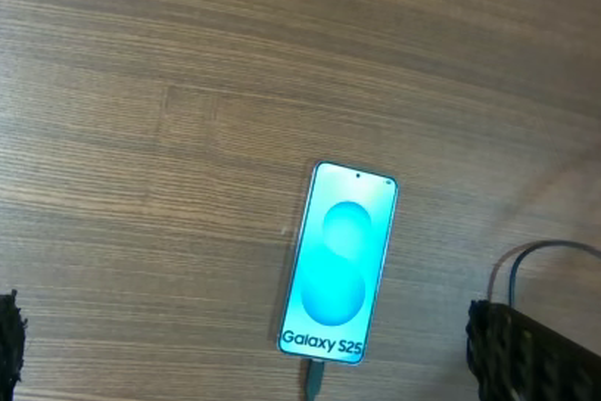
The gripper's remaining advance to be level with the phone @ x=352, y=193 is 248 mm.
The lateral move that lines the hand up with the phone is 76 mm right.
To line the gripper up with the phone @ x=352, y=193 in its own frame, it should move 76 mm right and 116 mm down.
